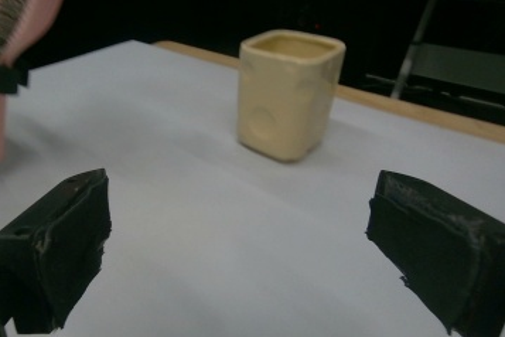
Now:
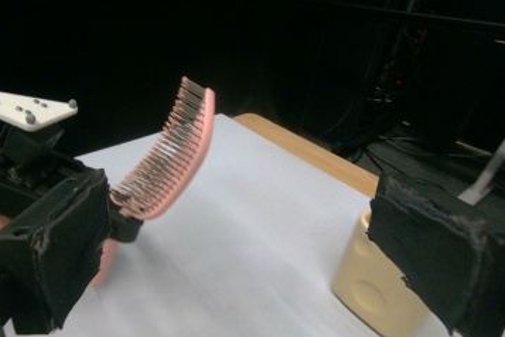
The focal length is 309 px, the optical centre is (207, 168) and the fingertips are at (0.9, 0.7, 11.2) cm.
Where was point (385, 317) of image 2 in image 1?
[277, 136]
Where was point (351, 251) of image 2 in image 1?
[241, 84]
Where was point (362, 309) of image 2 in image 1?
[260, 140]
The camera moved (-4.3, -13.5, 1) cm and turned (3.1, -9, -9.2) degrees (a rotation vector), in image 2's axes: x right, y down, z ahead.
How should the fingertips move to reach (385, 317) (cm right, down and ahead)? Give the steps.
Same point in image 1: (277, 136)
Lens distortion: small
With the camera's turn undone = (277, 136) rotated by (-3.1, 9, 9.2) degrees = (333, 168)
Parallax in y = 168 - 317 = -149 px
Pixels from centre = 168 - 168 = 0 px
Depth = (focal length · move down - pixels from centre · move ahead) / parallax = (309 · (-13.5) - 0 · 1) / (-149) = (-4171.5 - 0) / (-149) = -4171.5 / (-149) = 28.0 cm
Right of the camera ≈ 16.3 cm
Down from the camera ≈ 13.7 cm
From the fingertips = (right, down, depth) - fingertips = (16.3, 13.7, 28.0) - (0.9, 0.7, 11.2) = (15.4, 13.0, 16.8) cm
Between the fingers? no
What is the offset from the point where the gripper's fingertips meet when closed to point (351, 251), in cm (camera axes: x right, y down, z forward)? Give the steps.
Same point in image 1: (241, 84)
Lens distortion: small
With the camera's turn undone = (241, 84) rotated by (-3.1, 9, 9.2) degrees = (303, 110)
Parallax in y = 110 - 251 = -141 px
Pixels from centre = 110 - 168 = -58 px
Depth = (focal length · move down - pixels from centre · move ahead) / parallax = (309 · (-13.5) - (-58) · 1) / (-141) = (-4171.5 - (-58)) / (-141) = -4113.5 / (-141) = 29.2 cm
Right of the camera ≈ 13.7 cm
Down from the camera ≈ 7.9 cm
From the fingertips = (right, down, depth) - fingertips = (13.7, 7.9, 29.2) - (0.9, 0.7, 11.2) = (12.8, 7.2, 18.0) cm
Between the fingers? no
